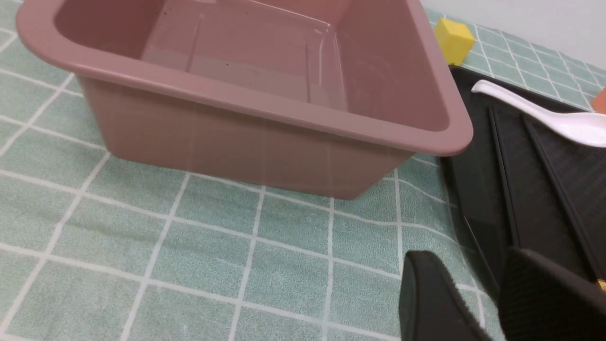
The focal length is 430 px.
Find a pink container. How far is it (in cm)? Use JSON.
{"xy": [264, 102], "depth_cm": 19.4}
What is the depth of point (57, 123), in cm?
25.5
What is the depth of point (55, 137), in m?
0.247
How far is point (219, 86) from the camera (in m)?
0.190
